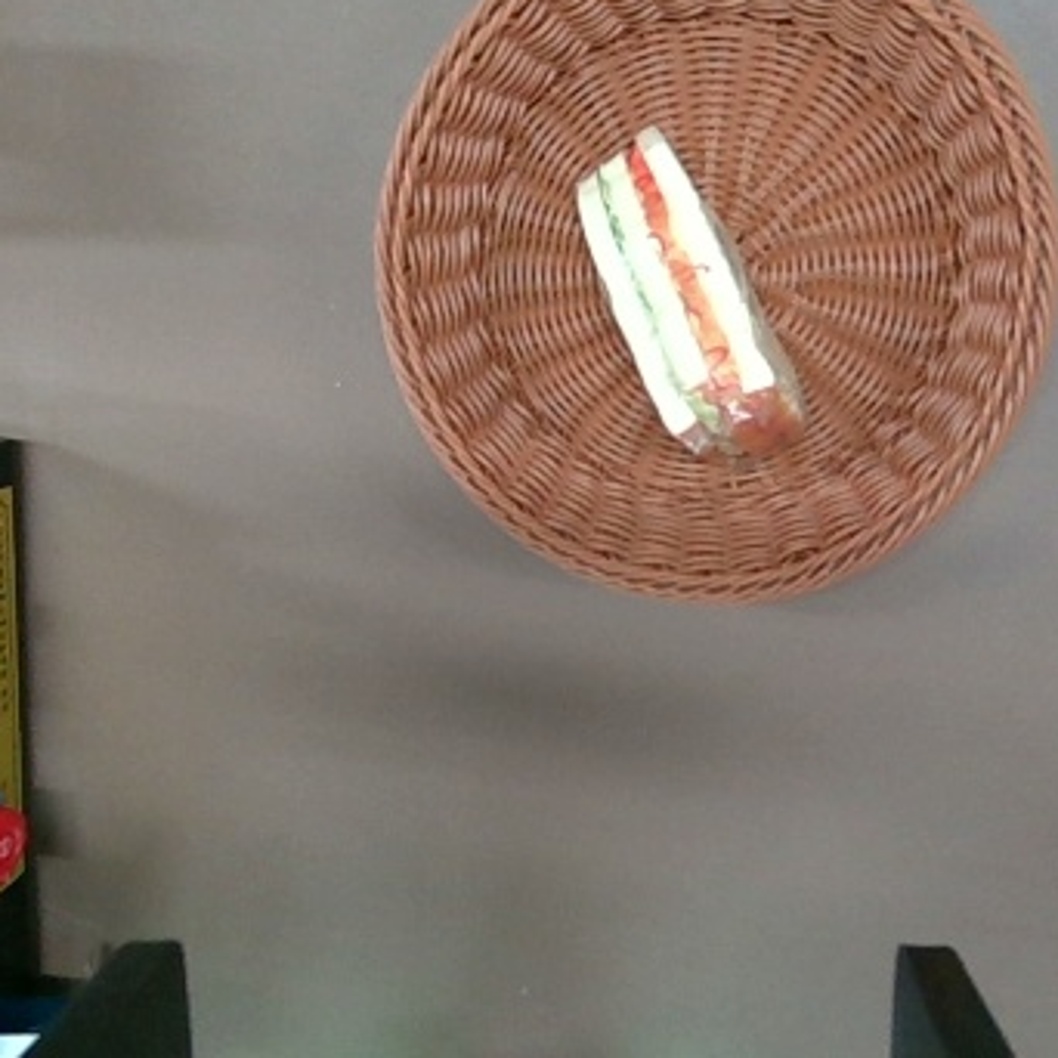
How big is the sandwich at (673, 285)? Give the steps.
Actual size: about 14.4 cm
Opposite edges: (612, 159), (757, 457)
Size in the image = sqrt((757 - 612)^2 + (457 - 159)^2) = 331 px
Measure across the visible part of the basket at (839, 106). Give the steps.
Actual size: about 29.1 cm
Opposite edges: (378, 250), (1056, 250)
Size in the image = 1056 - 378 = 678 px
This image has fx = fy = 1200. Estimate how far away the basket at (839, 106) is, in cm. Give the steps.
Depth = focal length * actual size / size in the image = 1200 * 29.1 / 678 = 51.5 cm
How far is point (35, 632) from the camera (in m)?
0.667
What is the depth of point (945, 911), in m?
0.650
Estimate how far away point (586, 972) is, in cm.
68.7
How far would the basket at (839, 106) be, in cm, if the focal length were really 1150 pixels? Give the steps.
Depth = focal length * actual size / size in the image = 1150 * 29.1 / 678 = 49.4 cm
